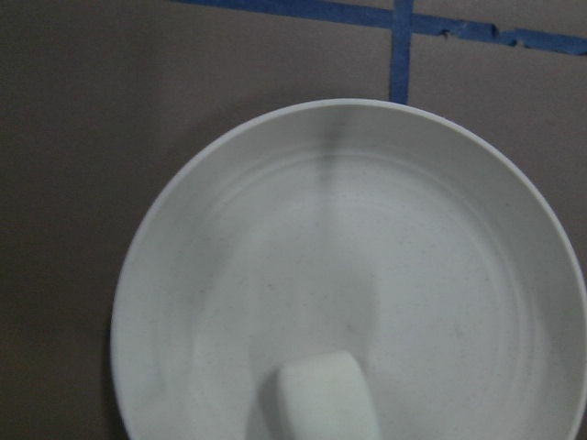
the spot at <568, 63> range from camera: 0.221 metres.
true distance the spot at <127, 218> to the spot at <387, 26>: 0.159 metres.
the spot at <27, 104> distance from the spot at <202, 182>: 0.093 metres.
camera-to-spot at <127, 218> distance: 0.200 metres.
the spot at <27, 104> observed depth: 0.198 metres.
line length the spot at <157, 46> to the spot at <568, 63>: 0.209 metres.
